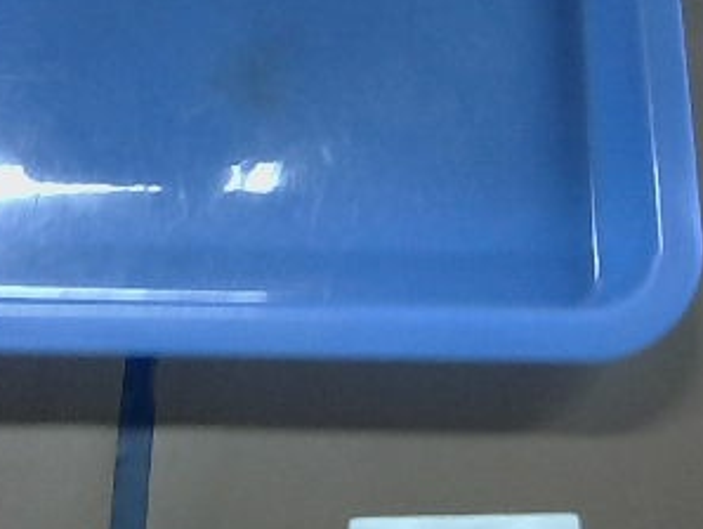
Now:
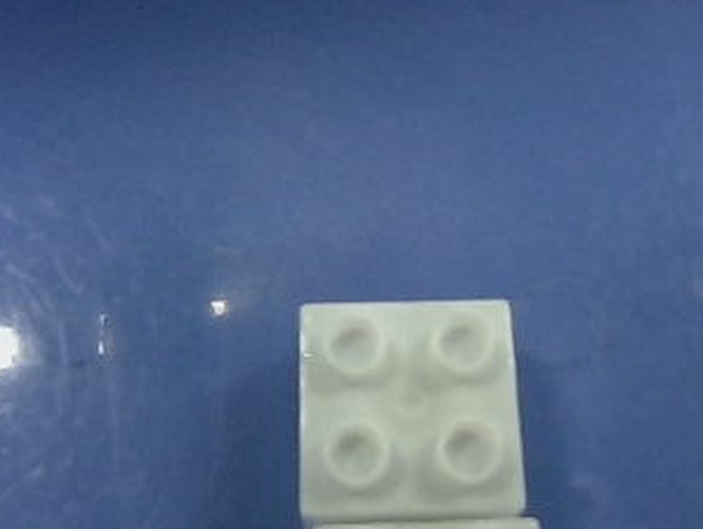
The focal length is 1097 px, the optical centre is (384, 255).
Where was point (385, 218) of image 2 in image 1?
out of view
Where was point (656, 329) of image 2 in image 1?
out of view
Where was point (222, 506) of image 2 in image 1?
out of view
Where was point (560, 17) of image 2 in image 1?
out of view
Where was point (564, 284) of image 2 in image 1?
out of view
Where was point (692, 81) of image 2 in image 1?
out of view
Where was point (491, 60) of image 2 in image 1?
out of view
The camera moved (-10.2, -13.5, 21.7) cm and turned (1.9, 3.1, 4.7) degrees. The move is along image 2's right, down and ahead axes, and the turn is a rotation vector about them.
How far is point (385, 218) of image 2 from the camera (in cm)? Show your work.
Match in image 1: out of view, so can't triangulate
Depth by eye ≈ 19.4 cm
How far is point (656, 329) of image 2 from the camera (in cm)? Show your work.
Match in image 1: out of view, so can't triangulate
Depth by eye ≈ 18.8 cm
